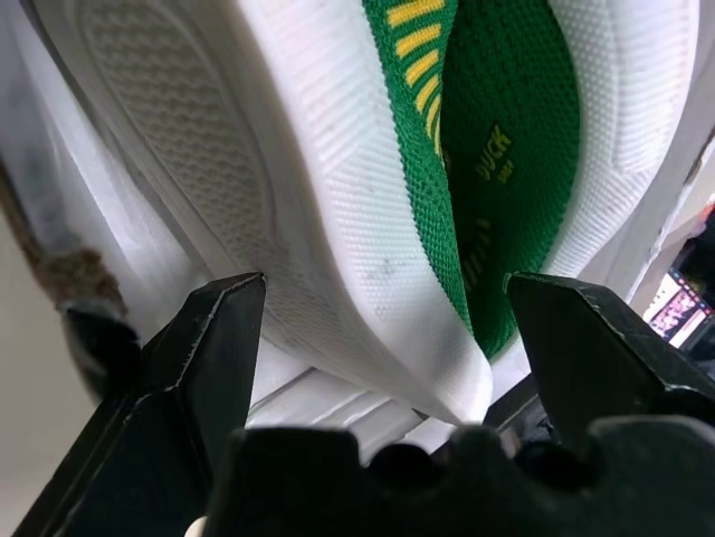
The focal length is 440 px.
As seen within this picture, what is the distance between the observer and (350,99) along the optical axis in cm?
6.5

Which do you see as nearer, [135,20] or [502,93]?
[135,20]

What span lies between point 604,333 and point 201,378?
0.201 feet

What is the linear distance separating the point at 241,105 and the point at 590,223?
81mm

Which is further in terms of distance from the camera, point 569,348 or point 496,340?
point 496,340

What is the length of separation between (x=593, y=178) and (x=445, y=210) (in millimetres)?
31

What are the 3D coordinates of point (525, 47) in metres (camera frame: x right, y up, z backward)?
(0.033, 0.042, -0.084)

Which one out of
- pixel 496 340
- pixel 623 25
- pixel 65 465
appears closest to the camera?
pixel 65 465

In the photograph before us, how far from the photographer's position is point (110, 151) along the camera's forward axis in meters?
0.09

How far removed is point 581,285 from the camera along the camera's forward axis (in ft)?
0.26

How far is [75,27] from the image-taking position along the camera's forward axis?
0.07 metres

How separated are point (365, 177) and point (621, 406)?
52 mm

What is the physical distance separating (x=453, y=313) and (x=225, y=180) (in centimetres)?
6.0

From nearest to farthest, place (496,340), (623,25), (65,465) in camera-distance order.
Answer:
(65,465)
(623,25)
(496,340)

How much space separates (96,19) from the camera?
65 mm

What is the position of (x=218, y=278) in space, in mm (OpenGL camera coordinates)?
(-35, -3, -116)

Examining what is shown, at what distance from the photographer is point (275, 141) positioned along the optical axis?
0.06 metres

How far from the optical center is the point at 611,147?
3.40 inches

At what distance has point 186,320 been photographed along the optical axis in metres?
0.07

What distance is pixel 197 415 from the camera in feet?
0.20

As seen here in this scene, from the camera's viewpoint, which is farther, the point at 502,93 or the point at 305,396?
the point at 305,396

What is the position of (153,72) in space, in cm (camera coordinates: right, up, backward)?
(-3.0, 3.0, -6.7)

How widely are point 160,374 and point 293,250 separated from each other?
3.3 cm
